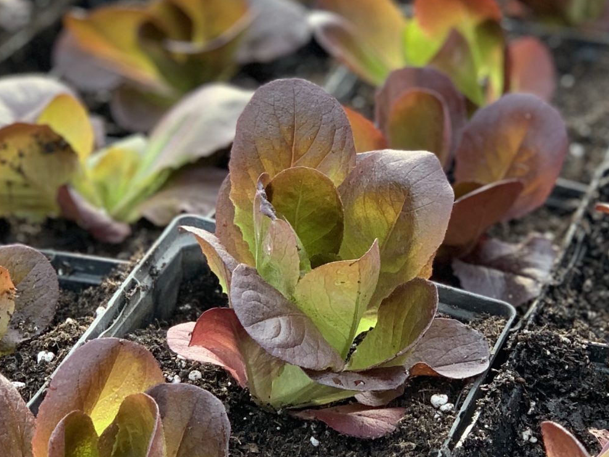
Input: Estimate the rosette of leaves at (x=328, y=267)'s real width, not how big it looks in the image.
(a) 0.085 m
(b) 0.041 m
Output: (a) 0.085 m
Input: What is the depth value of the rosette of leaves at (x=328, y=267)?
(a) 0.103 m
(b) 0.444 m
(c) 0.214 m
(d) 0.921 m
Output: (b) 0.444 m
